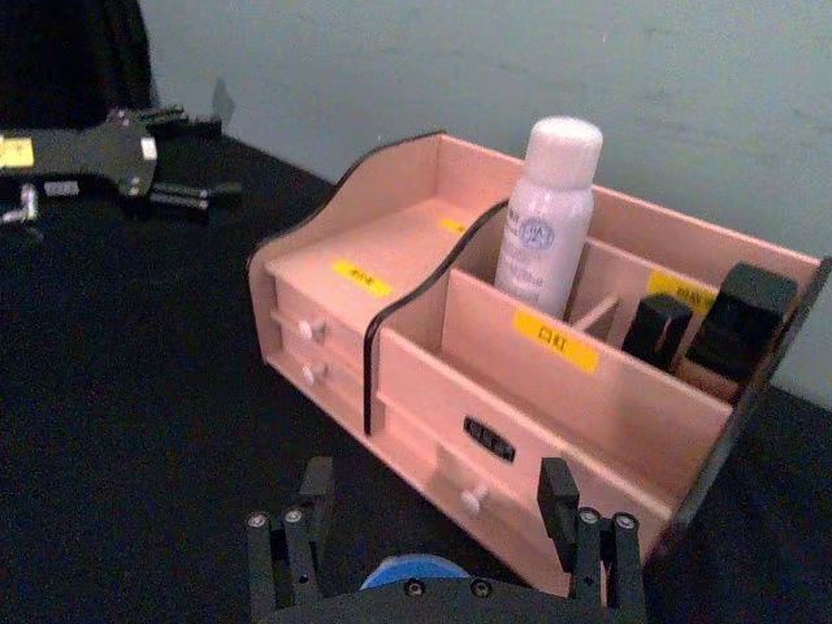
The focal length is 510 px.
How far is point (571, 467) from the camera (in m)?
0.215
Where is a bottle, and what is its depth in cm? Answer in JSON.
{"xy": [550, 204], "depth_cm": 25.6}
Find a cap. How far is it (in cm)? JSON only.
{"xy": [564, 143], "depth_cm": 24.2}
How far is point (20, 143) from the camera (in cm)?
32.3
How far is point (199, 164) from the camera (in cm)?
68.9
